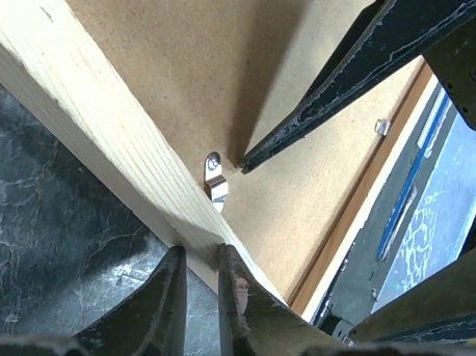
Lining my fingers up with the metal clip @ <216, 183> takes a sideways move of 5 mm right.
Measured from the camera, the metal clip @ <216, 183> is 151 mm away.
